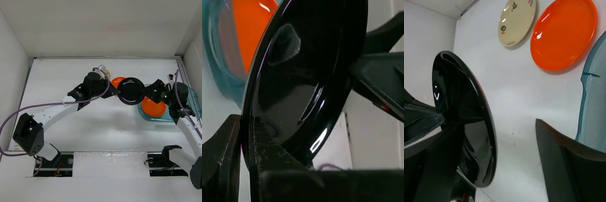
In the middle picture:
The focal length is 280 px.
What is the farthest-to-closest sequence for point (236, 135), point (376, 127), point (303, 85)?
point (376, 127) > point (303, 85) > point (236, 135)

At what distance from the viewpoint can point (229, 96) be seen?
1.329ft

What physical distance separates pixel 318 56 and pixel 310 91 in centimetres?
2.9

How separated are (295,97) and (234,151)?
12.1 centimetres

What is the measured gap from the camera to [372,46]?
29.0cm

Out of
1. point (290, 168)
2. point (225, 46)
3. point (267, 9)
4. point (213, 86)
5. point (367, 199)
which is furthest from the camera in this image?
point (267, 9)

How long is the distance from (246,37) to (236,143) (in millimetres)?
311

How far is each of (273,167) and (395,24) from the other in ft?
0.872

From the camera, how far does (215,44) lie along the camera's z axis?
31.6 centimetres

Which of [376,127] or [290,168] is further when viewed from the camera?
[376,127]

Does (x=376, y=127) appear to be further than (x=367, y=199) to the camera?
Yes

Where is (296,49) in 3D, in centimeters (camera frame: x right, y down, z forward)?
(-0.5, -3.5, 19.4)

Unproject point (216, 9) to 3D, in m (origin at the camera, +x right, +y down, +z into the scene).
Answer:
(-0.096, -0.102, 0.297)

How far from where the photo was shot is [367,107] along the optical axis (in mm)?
743

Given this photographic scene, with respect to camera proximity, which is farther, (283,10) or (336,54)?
(336,54)

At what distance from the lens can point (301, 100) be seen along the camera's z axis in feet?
0.731

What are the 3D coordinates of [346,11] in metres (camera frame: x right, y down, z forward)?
(0.031, -0.065, 0.209)

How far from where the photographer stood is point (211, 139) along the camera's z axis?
102 millimetres

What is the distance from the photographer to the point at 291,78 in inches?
7.98

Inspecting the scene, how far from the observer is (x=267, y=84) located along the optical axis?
0.180m

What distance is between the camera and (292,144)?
22.1cm

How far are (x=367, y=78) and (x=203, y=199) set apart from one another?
186mm

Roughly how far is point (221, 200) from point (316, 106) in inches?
7.02
